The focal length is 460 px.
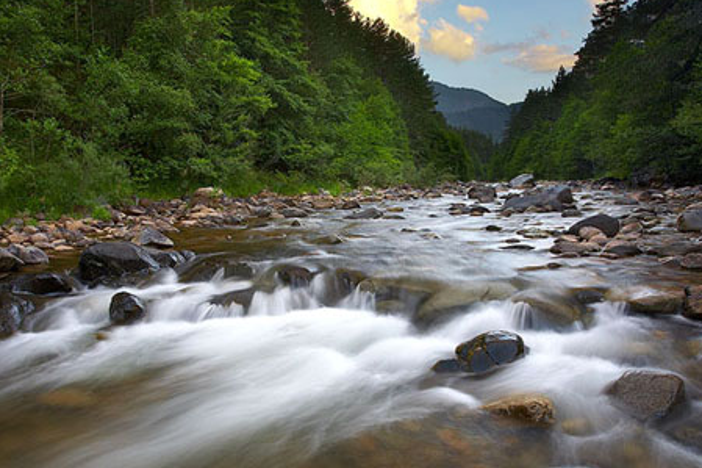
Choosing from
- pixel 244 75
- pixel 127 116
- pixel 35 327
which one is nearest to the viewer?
pixel 35 327

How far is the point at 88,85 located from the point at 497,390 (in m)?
13.6

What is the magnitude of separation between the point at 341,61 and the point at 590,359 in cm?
2837

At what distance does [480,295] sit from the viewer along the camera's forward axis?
18.1ft

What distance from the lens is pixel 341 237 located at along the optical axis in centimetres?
996

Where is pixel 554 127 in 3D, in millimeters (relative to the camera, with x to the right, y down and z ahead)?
(23522, -12148, 56031)

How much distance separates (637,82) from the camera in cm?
2039

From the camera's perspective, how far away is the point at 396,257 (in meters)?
7.70

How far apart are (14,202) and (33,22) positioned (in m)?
4.07

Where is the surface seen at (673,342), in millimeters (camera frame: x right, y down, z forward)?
(2872, 986, 4228)

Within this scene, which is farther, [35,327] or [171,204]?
[171,204]

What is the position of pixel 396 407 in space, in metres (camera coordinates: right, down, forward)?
(0.34, 1.33, 3.41)

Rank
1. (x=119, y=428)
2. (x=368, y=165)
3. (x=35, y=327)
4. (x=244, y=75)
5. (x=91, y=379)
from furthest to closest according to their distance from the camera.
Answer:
(x=368, y=165) > (x=244, y=75) > (x=35, y=327) > (x=91, y=379) > (x=119, y=428)

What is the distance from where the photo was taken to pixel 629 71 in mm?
20866

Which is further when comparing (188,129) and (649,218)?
(188,129)

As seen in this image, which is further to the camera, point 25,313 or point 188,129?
point 188,129

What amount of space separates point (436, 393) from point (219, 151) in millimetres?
13318

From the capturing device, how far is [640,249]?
766 centimetres

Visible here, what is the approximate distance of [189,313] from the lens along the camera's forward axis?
5.47 meters

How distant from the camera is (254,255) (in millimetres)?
7799

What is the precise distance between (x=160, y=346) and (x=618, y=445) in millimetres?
4107

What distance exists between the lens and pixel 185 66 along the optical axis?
14096 mm

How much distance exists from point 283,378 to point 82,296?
10.3 feet
